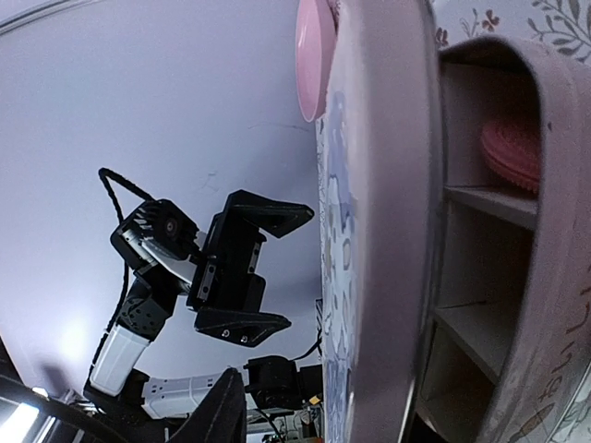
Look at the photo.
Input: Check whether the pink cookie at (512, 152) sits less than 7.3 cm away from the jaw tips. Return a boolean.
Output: false
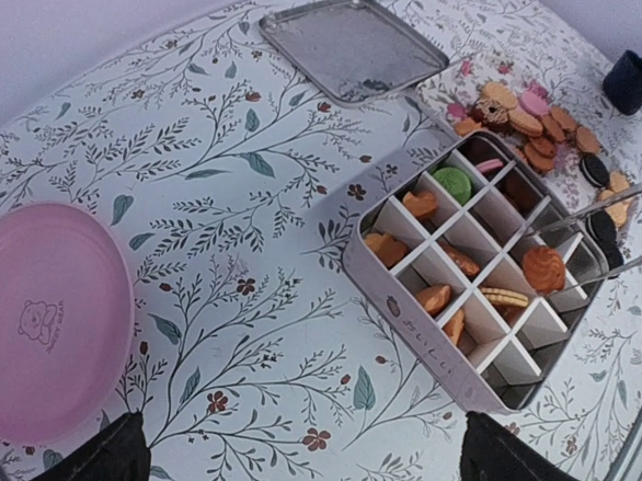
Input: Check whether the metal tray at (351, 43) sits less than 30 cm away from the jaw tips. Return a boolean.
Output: false
